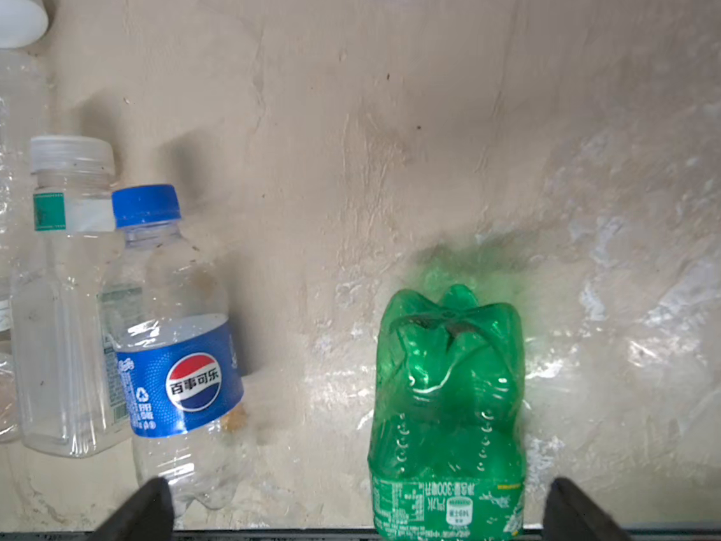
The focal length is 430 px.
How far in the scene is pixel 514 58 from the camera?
0.576 ft

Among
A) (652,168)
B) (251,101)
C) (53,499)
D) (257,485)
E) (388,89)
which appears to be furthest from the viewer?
(53,499)

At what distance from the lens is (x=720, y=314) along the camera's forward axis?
16.7cm

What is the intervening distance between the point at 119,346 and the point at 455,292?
0.162 meters

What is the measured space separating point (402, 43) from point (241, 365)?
0.608 ft

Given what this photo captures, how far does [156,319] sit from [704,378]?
0.239 m

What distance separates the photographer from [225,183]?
0.237 metres

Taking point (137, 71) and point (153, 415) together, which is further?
point (137, 71)

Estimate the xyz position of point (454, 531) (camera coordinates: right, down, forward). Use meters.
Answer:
(0.040, 0.103, 0.182)

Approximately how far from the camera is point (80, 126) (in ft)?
0.873

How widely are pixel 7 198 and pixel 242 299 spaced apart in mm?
141

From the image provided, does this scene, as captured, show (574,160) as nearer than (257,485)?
Yes

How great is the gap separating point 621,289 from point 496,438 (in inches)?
3.05

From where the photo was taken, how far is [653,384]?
0.180 meters

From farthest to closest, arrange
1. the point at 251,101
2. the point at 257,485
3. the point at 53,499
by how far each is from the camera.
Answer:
the point at 53,499 > the point at 257,485 > the point at 251,101

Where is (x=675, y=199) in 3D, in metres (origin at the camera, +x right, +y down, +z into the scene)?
(0.121, -0.025, 0.165)

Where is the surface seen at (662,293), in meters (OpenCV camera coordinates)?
(0.121, 0.009, 0.173)

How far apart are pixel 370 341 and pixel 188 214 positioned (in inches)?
4.93

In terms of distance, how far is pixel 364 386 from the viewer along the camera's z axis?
230 mm

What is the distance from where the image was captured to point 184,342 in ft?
0.682

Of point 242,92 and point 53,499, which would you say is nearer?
point 242,92

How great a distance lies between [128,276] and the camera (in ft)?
0.694

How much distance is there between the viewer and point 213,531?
0.983ft
